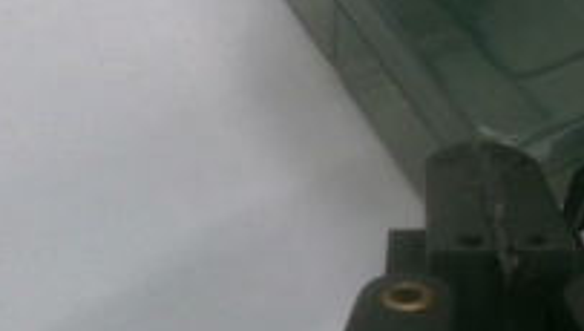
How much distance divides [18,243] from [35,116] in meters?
0.04

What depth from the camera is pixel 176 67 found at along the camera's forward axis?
0.592 feet

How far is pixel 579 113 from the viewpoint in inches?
4.43

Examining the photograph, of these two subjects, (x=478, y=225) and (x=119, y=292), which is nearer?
(x=478, y=225)

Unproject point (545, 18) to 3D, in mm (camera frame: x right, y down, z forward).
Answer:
(55, -32, 128)

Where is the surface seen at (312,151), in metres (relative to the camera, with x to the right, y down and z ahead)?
(0.006, -0.004, 0.164)

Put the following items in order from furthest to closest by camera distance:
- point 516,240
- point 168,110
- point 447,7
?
point 168,110 → point 447,7 → point 516,240

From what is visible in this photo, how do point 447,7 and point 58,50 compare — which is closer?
point 447,7

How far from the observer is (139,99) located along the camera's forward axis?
0.572 feet

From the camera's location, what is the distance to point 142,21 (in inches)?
7.49

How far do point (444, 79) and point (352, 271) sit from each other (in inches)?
2.02

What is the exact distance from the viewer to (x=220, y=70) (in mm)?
180

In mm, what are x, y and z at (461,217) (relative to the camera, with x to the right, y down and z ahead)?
(23, 7, 81)

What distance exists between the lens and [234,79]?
0.18m

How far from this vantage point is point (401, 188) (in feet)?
0.51

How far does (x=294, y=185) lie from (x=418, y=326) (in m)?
0.09

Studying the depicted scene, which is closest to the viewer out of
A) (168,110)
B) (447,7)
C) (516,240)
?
(516,240)

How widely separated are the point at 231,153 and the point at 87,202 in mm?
35

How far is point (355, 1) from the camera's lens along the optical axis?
138 millimetres

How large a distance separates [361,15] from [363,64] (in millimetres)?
19

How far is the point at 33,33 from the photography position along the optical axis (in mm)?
188

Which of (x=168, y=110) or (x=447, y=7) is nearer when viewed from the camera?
(x=447, y=7)
